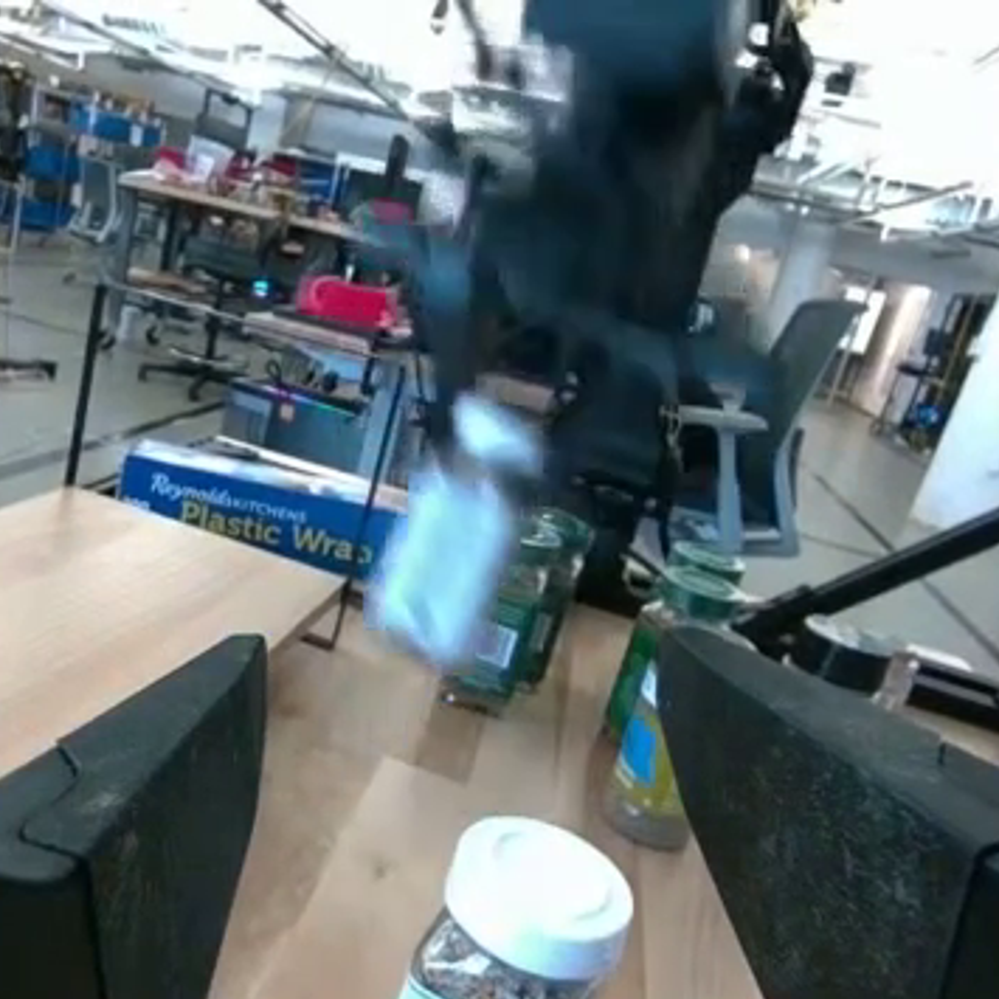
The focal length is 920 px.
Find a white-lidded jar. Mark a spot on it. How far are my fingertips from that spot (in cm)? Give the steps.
Where the fingertips would meet: at (453, 674), depth ≈ 11.0 cm
White-lidded jar: at (522, 946), depth ≈ 20.9 cm
Ahead = object depth - fingertip depth = 20.9 - 11.0 = 9.9 cm
Right of the fingertips ≈ 2.5 cm
Down from the fingertips ≈ 8.1 cm
Total distance = √(ahead² + right² + down²) = √(9.9² + 2.5² + 8.1²) = 13.0 cm
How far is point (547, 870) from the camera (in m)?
0.223
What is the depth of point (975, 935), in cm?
5.7
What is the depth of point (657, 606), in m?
0.502
